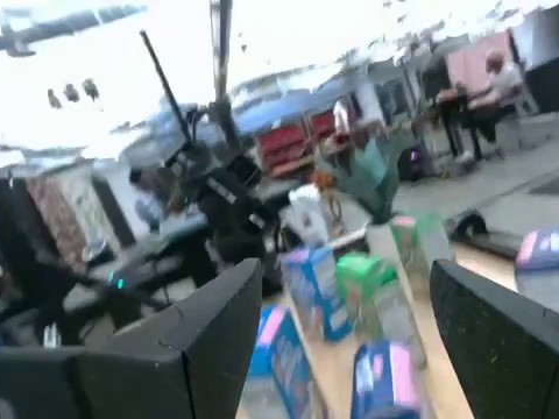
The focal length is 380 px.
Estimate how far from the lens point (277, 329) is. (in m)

0.34 metres

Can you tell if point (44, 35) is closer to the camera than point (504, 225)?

No

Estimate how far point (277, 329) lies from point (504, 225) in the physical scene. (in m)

3.21 metres

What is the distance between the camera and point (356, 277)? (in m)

0.38 metres

